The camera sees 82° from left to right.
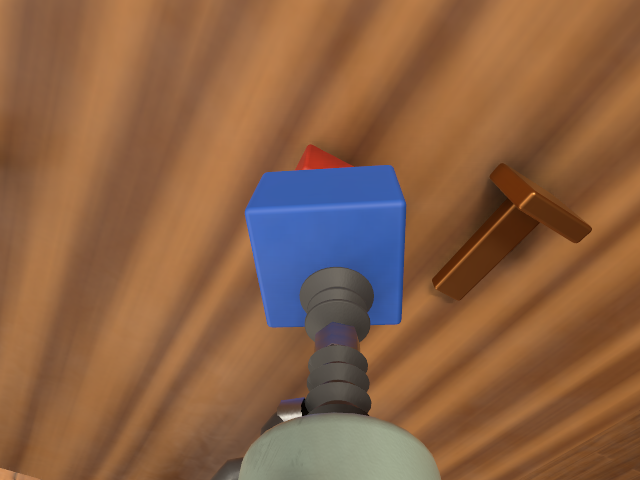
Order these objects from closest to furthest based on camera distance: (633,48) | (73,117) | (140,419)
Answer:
(633,48)
(73,117)
(140,419)

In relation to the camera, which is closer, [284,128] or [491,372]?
[284,128]

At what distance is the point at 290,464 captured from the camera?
60 millimetres

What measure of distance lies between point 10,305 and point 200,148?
0.187m

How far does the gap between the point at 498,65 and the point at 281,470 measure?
179 millimetres

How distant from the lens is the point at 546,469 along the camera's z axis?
1663 millimetres

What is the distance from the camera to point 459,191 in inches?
7.77

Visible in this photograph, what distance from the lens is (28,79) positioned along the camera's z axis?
176 mm

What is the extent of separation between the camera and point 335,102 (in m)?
0.176

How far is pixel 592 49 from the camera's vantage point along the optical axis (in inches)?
6.33

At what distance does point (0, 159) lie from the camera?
198mm

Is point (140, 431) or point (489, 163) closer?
point (489, 163)

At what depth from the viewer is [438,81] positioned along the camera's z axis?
0.557 feet

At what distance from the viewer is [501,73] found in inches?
6.58

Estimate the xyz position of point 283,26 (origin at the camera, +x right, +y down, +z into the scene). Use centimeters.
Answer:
(-1.6, -9.3, 16.1)

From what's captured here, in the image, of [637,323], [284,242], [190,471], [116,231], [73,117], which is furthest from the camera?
[190,471]

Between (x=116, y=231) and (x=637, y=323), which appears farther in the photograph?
(x=637, y=323)

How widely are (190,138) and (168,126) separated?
12 mm

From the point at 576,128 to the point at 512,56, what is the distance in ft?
0.163

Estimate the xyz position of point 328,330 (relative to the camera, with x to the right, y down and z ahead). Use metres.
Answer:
(0.002, 0.025, 0.103)

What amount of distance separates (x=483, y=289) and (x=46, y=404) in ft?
1.173

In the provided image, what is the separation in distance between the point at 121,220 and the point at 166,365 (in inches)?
4.88

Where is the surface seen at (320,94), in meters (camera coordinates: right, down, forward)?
(0.000, -0.069, 0.175)
